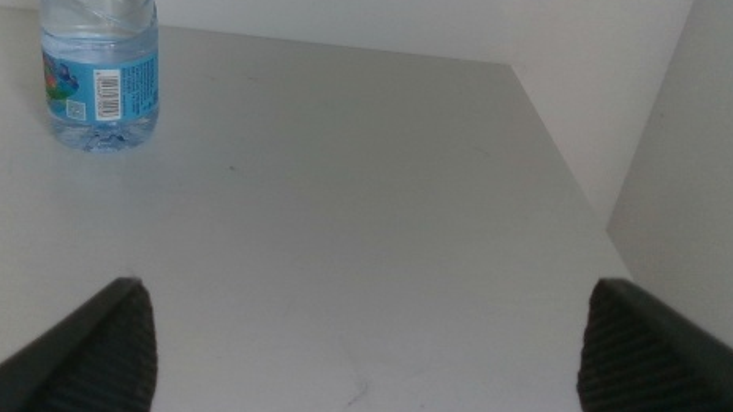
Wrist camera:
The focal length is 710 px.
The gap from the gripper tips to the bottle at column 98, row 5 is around 332 mm.
